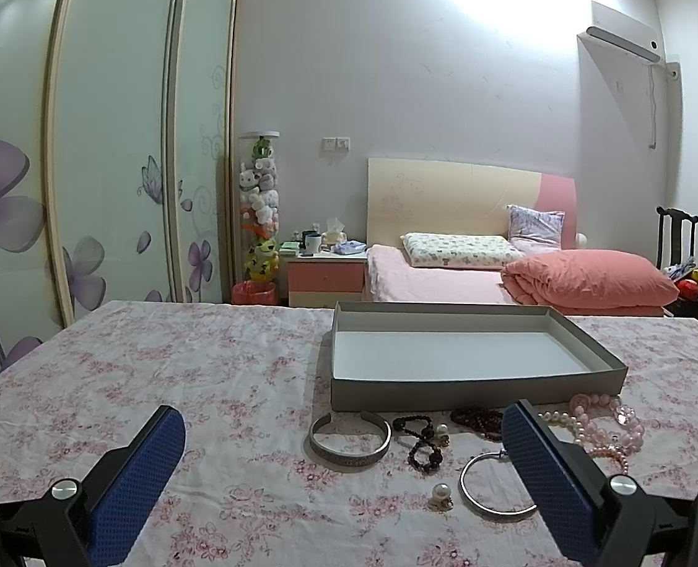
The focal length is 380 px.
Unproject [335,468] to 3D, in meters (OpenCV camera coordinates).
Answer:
(-0.010, 0.139, 0.265)

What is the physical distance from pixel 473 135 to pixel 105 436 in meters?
2.529

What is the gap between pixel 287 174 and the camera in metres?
2.350

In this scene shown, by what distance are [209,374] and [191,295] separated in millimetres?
1527

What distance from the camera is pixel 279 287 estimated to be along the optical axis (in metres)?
2.296

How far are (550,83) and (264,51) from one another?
1.973 meters

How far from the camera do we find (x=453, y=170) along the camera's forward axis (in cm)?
229.7

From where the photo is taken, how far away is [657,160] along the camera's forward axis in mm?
2291

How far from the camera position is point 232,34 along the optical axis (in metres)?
2.044

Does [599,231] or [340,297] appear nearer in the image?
[340,297]

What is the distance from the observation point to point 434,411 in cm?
33.7

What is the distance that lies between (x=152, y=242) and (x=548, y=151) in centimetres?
248.7

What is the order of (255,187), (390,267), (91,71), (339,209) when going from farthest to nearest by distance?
(339,209) → (255,187) → (390,267) → (91,71)

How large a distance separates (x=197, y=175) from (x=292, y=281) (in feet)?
2.651

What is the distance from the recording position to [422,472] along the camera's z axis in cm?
25.9

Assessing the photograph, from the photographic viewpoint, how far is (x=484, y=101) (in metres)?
2.226

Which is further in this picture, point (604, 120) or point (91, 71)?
point (604, 120)

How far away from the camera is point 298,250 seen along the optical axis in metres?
2.186

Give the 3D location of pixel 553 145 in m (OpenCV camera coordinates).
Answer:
(1.437, -0.984, 2.292)

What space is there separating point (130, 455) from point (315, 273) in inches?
82.86

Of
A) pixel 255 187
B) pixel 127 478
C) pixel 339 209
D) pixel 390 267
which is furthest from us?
pixel 339 209

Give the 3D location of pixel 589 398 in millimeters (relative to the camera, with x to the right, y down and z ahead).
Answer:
(254, 119, 332)

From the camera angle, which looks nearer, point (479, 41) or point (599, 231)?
point (479, 41)
